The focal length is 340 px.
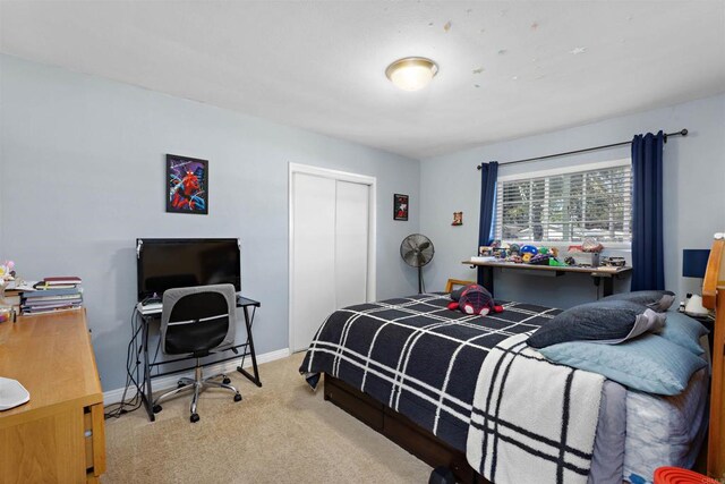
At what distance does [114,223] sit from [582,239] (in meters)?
4.22

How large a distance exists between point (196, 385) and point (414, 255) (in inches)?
114

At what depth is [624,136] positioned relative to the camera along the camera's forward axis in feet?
10.3

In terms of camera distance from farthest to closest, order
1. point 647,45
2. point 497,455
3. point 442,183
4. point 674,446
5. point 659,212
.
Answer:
1. point 442,183
2. point 659,212
3. point 647,45
4. point 497,455
5. point 674,446

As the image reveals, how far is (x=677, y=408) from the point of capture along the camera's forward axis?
1.25 metres

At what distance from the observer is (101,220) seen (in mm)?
2514

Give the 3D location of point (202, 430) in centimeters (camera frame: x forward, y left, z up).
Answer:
(223, 106, -124)

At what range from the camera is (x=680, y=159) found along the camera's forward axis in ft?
9.33

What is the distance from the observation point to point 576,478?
4.16 ft

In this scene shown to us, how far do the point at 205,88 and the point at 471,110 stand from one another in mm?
2247

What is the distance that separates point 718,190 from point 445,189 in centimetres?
258

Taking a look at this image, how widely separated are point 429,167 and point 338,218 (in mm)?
1641

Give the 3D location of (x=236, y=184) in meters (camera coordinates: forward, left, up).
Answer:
(3.18, 1.19, 0.54)

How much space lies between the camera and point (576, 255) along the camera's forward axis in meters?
3.22

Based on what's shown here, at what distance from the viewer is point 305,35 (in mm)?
1918

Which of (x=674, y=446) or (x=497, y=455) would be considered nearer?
(x=674, y=446)

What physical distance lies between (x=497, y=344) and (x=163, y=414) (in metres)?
2.35

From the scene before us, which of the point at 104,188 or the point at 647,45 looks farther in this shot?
the point at 104,188

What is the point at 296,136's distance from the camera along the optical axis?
358 centimetres

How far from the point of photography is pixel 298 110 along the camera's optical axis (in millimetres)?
3076

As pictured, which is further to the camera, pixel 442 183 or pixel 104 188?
pixel 442 183

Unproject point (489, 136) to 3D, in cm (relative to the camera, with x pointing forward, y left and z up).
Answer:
(380, -144, 119)

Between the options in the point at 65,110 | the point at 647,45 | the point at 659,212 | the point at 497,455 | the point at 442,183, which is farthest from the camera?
the point at 442,183
